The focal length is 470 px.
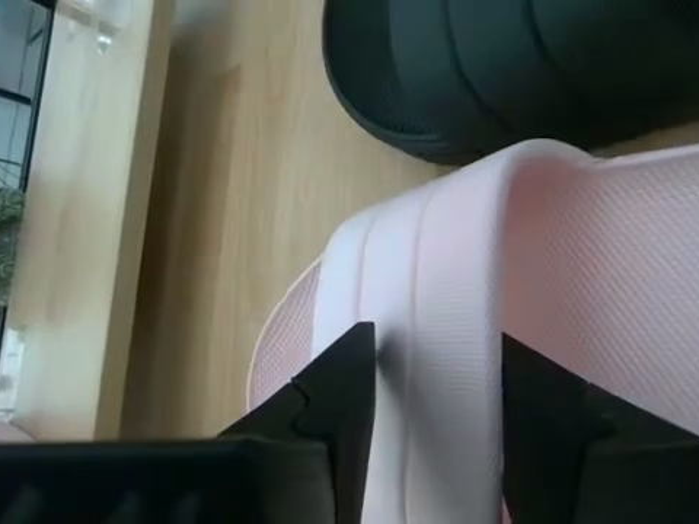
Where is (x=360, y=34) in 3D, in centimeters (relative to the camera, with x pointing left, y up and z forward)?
(-0.4, 8.3, 17.3)

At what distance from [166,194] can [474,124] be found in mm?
248

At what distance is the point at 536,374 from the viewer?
7.6 cm

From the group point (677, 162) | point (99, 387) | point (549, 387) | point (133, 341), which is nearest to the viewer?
point (549, 387)

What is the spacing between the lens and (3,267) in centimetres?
38.2

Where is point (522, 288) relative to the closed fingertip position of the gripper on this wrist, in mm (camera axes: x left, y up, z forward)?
(-27, 13, 11)

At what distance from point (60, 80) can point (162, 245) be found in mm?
180

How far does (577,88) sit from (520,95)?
0.043 feet

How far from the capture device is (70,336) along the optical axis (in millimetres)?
278

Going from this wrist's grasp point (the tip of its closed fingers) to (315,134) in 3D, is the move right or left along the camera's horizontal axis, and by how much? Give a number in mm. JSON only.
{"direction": "left", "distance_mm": 34}

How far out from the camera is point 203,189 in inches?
11.48

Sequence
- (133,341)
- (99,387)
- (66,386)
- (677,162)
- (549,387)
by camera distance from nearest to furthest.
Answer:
(549,387)
(677,162)
(99,387)
(66,386)
(133,341)

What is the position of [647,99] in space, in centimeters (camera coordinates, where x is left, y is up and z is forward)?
(-6.9, 3.8, 10.4)

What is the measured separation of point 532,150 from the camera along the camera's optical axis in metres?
0.105

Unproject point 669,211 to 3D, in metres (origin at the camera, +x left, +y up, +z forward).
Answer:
(-0.073, 0.012, 0.102)

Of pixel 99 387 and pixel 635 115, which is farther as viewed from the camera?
pixel 99 387

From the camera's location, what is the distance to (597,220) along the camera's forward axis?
11.1 cm

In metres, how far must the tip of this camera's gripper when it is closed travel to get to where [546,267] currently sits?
0.038

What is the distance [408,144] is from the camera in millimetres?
158

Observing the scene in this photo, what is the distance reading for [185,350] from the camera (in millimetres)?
279

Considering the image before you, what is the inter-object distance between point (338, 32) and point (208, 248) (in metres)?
0.147

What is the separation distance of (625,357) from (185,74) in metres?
0.321

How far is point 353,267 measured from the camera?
0.128m

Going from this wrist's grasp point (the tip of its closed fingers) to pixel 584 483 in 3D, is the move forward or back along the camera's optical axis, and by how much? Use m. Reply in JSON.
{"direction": "back", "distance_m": 0.051}

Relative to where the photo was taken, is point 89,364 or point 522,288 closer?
point 522,288

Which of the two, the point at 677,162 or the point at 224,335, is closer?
the point at 677,162

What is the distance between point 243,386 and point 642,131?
0.199m
